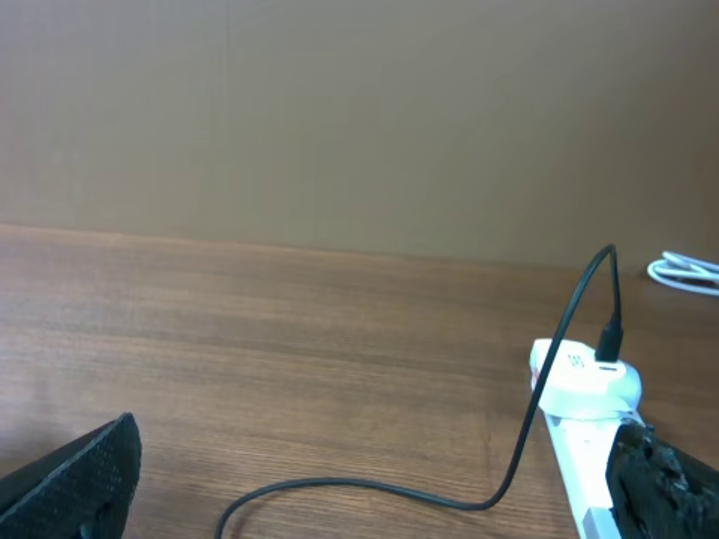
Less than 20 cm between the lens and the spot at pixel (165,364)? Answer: No
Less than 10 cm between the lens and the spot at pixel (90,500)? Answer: Yes
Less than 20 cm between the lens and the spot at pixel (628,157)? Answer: No
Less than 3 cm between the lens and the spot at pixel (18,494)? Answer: No
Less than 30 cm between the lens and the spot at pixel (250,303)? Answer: No
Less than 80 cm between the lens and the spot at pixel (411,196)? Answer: Yes
